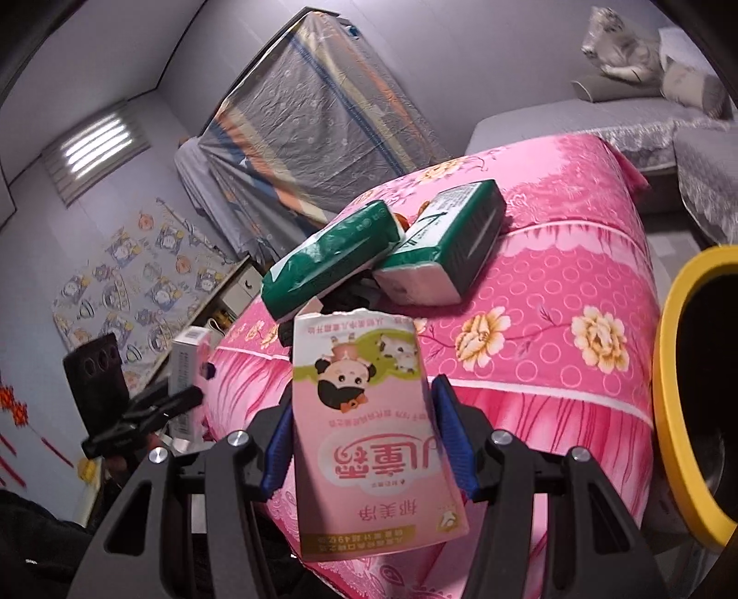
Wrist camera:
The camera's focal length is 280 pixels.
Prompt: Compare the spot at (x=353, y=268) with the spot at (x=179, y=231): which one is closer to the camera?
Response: the spot at (x=353, y=268)

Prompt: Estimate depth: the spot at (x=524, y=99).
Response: 1.224 m

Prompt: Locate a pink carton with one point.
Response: (x=369, y=438)

